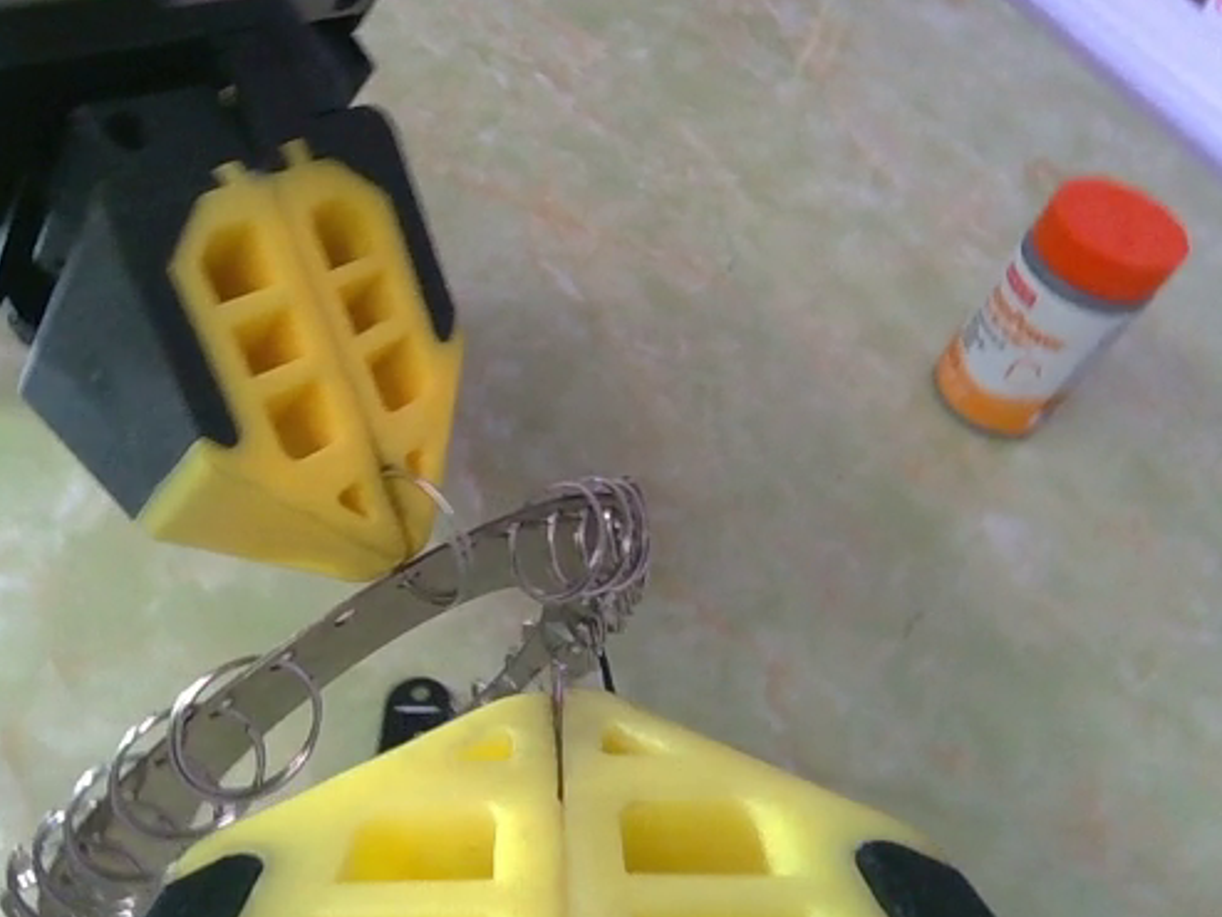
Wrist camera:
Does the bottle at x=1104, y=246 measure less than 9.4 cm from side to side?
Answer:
yes
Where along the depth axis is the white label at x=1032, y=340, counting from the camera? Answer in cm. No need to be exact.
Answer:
39 cm
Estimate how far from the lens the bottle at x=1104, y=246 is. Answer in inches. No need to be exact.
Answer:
14 in
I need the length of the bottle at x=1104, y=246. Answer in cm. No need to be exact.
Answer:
12 cm
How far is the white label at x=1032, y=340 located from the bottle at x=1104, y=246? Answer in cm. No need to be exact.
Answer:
5 cm
